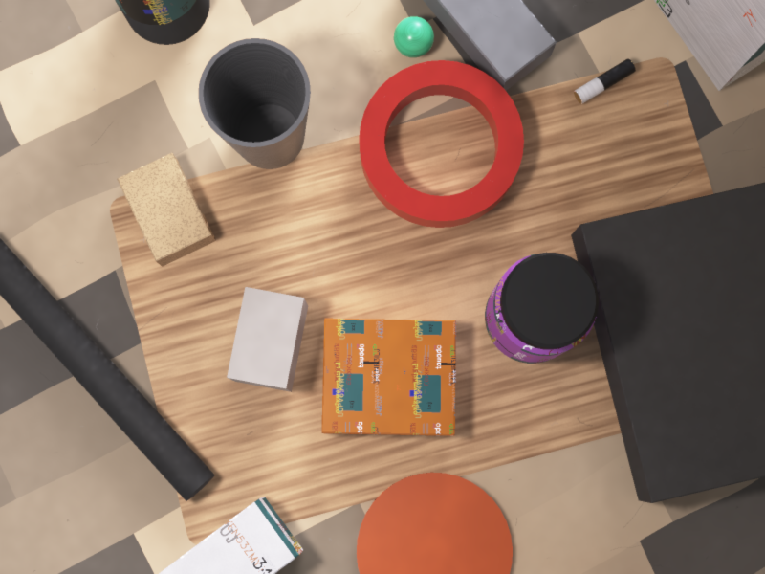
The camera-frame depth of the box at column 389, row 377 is 78.5 cm.
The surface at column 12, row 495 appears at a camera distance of 80.3 cm.
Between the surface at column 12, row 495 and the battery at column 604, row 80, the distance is 48.4 cm.
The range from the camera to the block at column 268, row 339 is 77.1 cm.
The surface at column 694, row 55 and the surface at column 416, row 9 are 19.5 cm apart.
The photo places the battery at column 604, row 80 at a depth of 82.8 cm.
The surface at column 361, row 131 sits 81.0 cm from the camera.
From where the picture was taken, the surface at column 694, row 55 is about 84.0 cm away.
